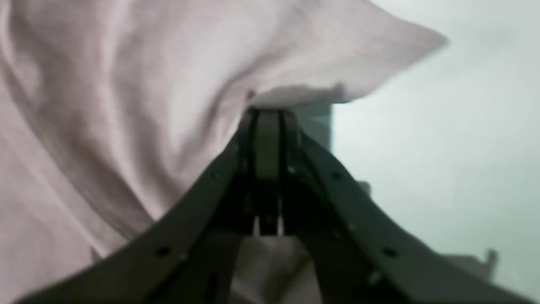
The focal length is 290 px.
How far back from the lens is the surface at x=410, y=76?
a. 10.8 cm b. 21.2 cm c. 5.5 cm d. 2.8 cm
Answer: a.
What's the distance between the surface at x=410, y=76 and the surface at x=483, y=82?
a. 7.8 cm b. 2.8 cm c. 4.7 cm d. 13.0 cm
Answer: b.
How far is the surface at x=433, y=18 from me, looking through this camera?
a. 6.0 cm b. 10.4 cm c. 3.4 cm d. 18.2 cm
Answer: b.
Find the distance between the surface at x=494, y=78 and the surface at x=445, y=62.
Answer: 2.0 cm
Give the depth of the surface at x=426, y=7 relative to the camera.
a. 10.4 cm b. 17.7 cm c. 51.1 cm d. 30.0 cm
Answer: a.
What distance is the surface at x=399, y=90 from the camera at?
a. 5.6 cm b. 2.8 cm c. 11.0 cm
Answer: c.
